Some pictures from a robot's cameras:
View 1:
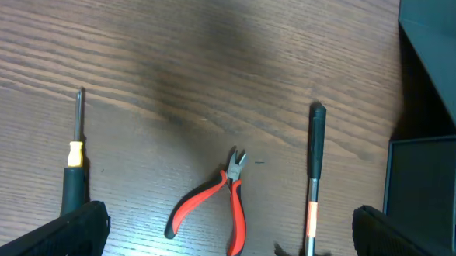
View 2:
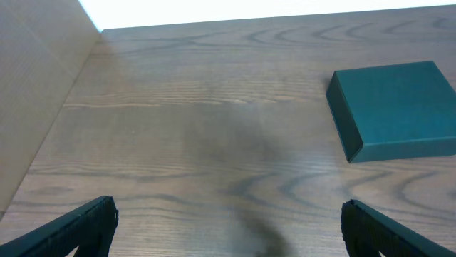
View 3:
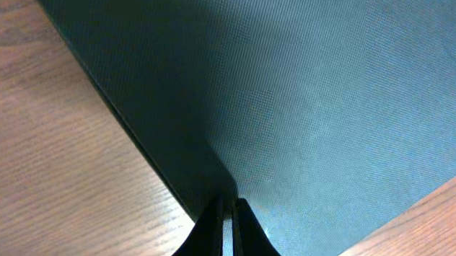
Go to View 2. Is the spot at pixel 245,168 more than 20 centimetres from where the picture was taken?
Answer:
yes
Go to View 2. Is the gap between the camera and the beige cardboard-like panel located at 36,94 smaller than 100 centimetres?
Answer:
yes
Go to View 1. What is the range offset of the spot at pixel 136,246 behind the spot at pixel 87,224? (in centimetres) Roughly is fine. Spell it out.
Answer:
sixteen centimetres
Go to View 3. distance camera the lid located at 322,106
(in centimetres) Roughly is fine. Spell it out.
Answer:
ten centimetres
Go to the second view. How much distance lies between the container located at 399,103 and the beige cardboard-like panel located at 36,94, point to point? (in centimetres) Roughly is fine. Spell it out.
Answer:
eighty-one centimetres
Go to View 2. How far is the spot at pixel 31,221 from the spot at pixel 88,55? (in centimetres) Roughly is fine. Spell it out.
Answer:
fifty-one centimetres
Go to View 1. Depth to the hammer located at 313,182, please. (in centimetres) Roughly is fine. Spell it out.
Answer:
twenty-seven centimetres
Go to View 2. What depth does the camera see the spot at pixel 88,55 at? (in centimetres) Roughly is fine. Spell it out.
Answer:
seventy-five centimetres
